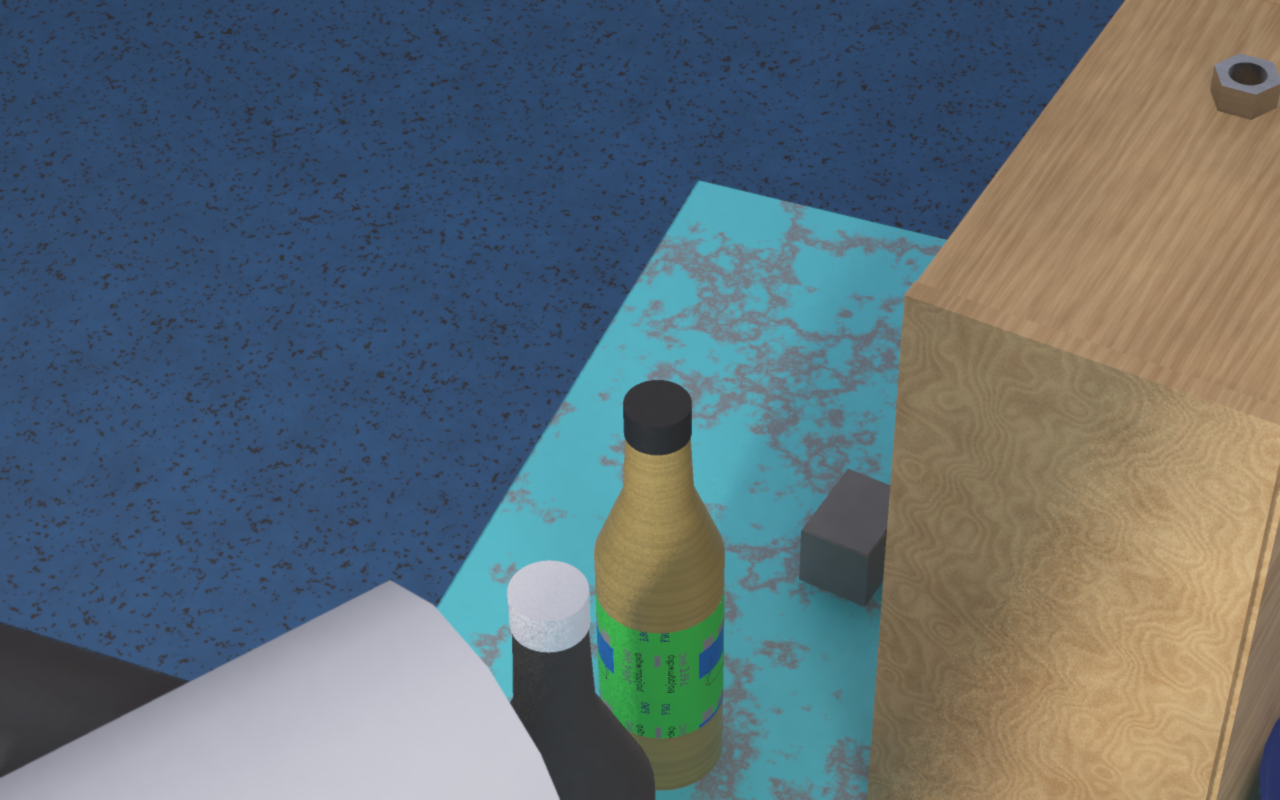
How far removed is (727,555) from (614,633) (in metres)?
0.190

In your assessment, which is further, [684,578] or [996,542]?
[684,578]

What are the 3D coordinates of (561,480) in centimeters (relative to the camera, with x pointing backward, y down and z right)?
(-141.2, 4.4, -4.3)

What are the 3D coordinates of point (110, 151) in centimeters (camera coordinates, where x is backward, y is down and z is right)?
(-281.8, -27.1, -57.7)

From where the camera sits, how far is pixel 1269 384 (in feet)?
3.213

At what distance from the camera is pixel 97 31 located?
2.983 meters

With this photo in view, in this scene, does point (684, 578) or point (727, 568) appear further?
point (727, 568)

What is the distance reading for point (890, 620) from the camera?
1.147m

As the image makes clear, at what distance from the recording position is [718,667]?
122.0 centimetres

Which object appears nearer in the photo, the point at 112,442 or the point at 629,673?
the point at 629,673

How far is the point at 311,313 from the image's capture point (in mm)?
2620

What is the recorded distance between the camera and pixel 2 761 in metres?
0.631

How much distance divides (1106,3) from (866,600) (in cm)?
180.0

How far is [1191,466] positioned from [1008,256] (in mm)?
112

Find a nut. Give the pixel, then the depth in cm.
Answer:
(1245, 86), 109.3 cm

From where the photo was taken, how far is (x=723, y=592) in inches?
47.02

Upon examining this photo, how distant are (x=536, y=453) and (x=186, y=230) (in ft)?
4.505

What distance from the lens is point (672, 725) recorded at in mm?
1223
